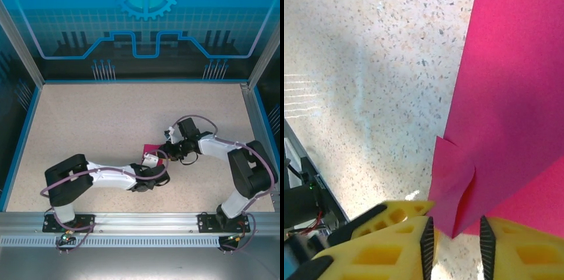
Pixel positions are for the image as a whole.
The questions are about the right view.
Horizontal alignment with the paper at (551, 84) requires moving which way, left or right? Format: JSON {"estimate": "right"}
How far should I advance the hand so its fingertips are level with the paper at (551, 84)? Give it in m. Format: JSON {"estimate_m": 0.042}
